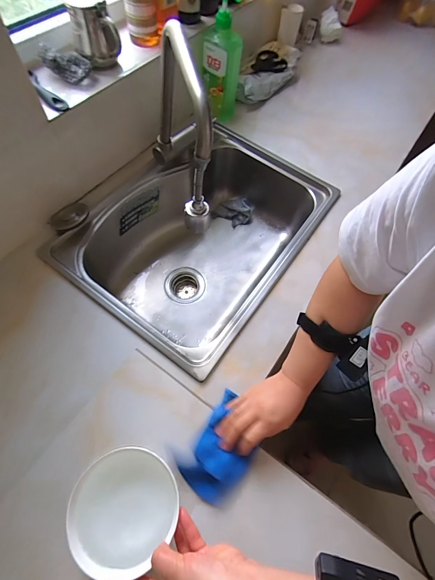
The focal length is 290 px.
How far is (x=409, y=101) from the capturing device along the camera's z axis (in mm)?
1052

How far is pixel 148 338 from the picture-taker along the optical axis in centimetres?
53.3

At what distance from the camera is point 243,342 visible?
0.545m

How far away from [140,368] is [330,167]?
69.7 centimetres

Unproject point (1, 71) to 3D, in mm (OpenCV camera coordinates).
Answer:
(-334, -337, 448)

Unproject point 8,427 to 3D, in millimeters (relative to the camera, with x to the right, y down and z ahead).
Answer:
(-336, 221, 466)

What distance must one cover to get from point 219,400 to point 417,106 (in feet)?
4.110

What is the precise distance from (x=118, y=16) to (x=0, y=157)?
0.440 meters

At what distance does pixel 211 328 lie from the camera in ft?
2.503

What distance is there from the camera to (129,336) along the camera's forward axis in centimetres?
52.9

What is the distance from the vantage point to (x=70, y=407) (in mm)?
482

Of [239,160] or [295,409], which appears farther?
[239,160]

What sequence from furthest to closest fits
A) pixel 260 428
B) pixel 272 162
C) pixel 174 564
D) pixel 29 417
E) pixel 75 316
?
pixel 272 162, pixel 75 316, pixel 29 417, pixel 260 428, pixel 174 564

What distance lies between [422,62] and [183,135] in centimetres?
106.1

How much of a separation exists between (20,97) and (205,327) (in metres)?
0.582

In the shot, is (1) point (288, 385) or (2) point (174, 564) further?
(1) point (288, 385)

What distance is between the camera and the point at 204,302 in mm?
801

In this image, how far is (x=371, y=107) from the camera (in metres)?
0.990

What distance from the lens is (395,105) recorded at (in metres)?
1.029

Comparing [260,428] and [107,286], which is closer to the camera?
[260,428]

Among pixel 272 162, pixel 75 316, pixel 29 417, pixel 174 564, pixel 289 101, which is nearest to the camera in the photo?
pixel 174 564

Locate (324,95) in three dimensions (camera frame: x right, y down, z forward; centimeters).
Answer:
(35.0, -63.9, 95.1)

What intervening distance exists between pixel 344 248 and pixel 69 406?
0.493 metres
